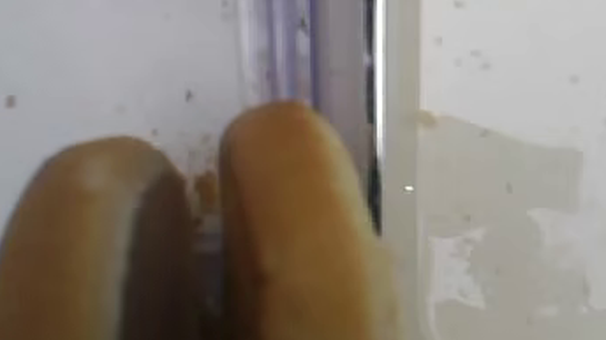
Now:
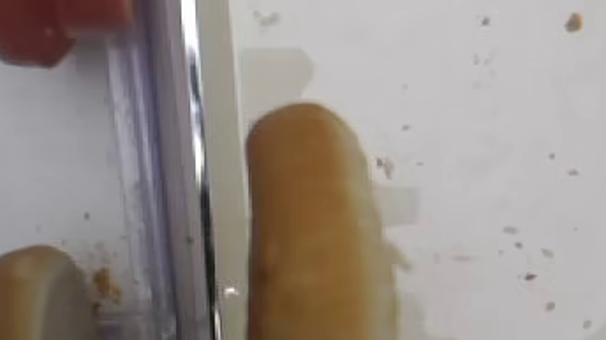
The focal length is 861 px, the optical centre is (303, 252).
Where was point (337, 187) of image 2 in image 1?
moved
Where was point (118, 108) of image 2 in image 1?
out of view
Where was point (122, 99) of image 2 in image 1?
out of view
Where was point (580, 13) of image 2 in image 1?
out of view
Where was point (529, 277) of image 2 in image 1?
out of view
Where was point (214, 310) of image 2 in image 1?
hidden
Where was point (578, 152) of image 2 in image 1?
out of view
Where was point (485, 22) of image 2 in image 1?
out of view
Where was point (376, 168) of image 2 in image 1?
out of view
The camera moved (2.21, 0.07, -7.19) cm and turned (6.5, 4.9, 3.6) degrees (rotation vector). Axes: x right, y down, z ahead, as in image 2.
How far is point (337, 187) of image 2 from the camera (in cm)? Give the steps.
Match in image 1: it moved, so can't triangulate
Depth by eye ≈ 10.0 cm
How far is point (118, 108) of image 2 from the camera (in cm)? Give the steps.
Match in image 1: out of view, so can't triangulate
Depth by eye ≈ 22.8 cm
